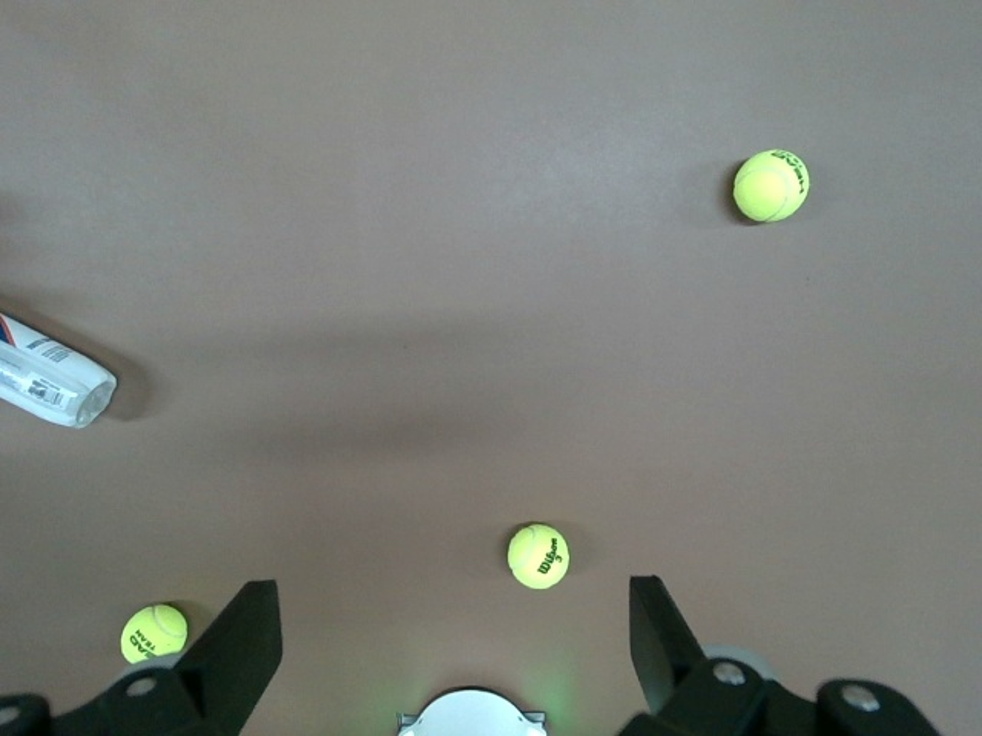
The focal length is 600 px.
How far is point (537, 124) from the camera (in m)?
0.594
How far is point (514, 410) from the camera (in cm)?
66.2
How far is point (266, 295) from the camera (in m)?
0.638
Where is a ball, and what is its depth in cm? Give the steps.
Position in the image: (772, 183)
Edges: (771, 151), (771, 221)
Span in pixels = 221 - 151 = 70 px
Actual span ≈ 6.5 cm
Distance from the camera = focal length * actual span / span in pixels = 600 * 6.5 / 70 = 55.7 cm
